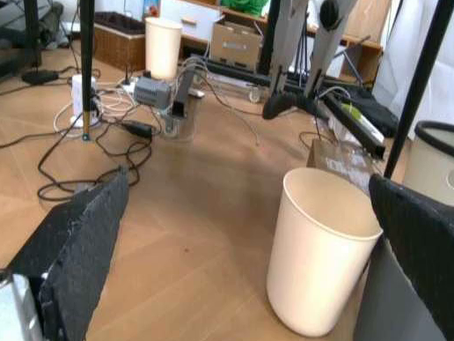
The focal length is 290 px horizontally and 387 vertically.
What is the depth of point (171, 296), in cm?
69.5
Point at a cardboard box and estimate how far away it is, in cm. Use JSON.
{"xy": [236, 42], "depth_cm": 206.4}
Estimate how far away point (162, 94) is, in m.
1.54
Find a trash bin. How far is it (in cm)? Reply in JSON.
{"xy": [328, 232], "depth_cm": 55.0}
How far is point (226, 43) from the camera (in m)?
2.07
